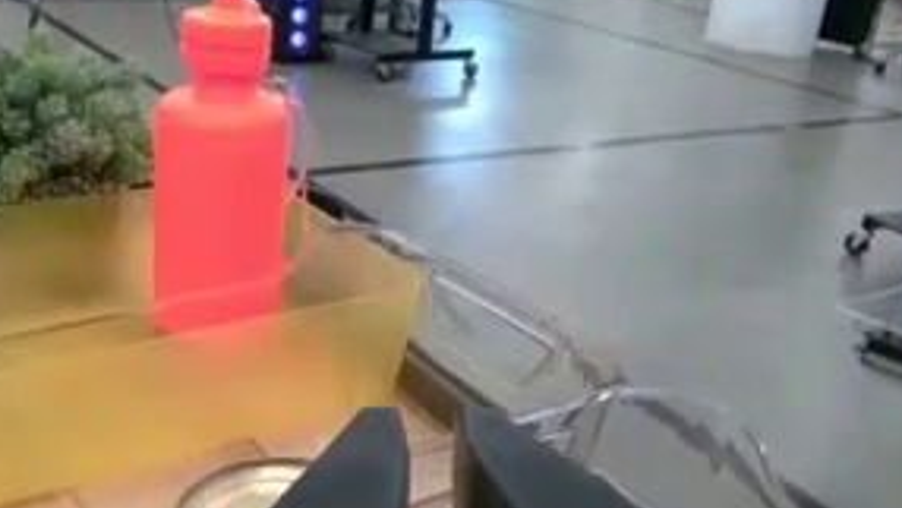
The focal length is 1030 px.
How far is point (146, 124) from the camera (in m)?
0.613
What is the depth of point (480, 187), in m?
3.658
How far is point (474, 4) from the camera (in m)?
6.629
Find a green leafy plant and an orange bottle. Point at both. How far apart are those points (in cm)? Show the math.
Green leafy plant: pixel (33, 124), depth ≈ 57.5 cm
Orange bottle: pixel (222, 115), depth ≈ 52.7 cm
Difference in the image plane ≈ 11.2 cm
Depth difference = 57.5 - 52.7 = 4.8 cm
Total distance = √(difference in the image plane² + depth difference²) = √(11.2² + 4.8²) = 12.2 cm
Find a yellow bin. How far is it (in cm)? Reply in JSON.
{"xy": [48, 399], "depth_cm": 42.4}
